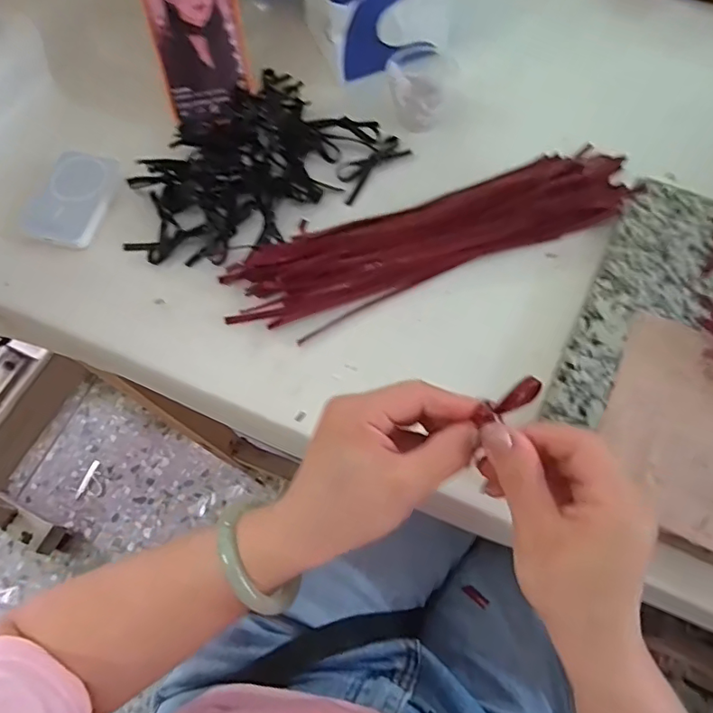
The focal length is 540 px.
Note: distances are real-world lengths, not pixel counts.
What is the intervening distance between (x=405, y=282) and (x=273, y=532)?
0.242m

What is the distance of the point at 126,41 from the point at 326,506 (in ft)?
1.678

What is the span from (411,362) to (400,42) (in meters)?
0.324

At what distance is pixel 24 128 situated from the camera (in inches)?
20.46

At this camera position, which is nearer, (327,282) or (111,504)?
(327,282)

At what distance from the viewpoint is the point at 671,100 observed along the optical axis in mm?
494

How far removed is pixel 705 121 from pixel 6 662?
2.130 ft

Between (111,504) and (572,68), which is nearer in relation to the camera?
(572,68)

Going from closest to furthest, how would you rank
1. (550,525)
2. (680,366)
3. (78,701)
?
1. (550,525)
2. (78,701)
3. (680,366)

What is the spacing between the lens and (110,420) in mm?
1164

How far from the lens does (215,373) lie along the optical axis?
0.441 meters

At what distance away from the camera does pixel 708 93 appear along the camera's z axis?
484mm

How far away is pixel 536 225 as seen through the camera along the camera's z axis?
0.453 metres

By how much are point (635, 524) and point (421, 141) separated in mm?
398

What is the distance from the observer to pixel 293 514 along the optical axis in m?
0.283

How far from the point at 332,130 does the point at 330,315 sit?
0.638 feet

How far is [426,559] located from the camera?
46.9 centimetres

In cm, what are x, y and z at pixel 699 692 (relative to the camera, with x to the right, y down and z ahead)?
(60.2, 58.9, 94.1)

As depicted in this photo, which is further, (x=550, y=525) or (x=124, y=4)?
(x=124, y=4)

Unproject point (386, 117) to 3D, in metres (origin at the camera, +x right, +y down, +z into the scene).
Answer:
(0.028, -0.224, 0.503)

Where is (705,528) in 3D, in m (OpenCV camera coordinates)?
(0.225, 0.111, 0.347)

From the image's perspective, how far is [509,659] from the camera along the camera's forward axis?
0.438 m

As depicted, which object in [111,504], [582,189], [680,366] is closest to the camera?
[680,366]
